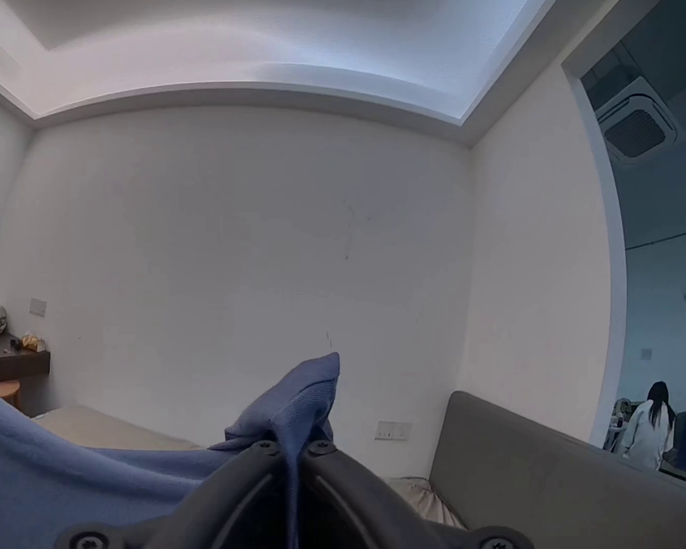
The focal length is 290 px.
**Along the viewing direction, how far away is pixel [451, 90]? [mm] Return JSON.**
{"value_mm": 1550}

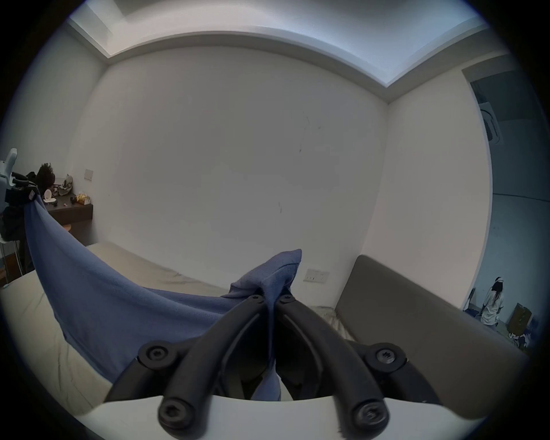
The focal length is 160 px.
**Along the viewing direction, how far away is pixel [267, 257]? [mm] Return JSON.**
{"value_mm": 1035}

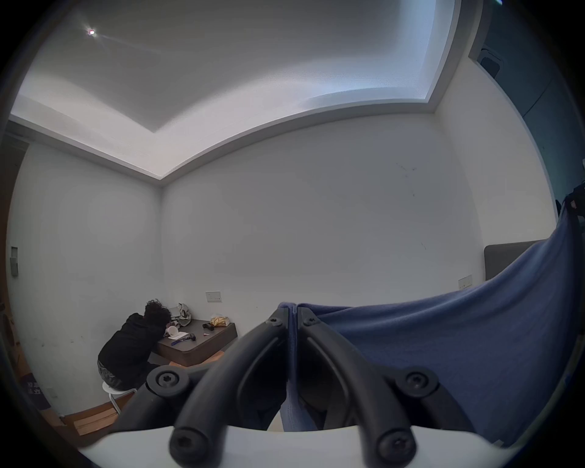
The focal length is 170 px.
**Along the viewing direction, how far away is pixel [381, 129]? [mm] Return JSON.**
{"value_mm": 1209}

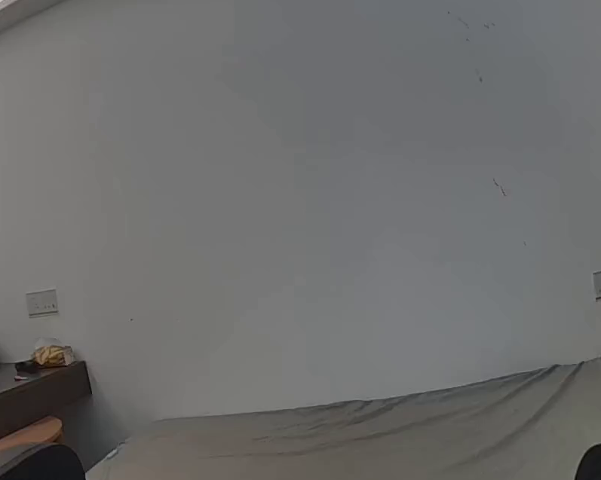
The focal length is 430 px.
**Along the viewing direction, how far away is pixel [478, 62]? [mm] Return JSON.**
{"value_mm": 1355}

